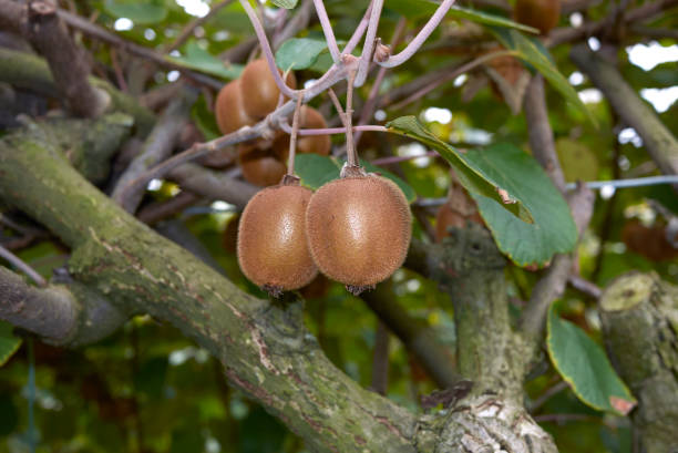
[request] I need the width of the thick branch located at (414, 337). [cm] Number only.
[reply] 2.4
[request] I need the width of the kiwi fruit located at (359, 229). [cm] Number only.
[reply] 5.2
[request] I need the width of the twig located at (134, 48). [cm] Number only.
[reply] 0.7
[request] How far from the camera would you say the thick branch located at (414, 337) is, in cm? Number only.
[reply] 74.2
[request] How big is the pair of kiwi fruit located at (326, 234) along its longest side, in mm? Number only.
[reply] 86
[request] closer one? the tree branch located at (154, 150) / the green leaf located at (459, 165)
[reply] green leaf
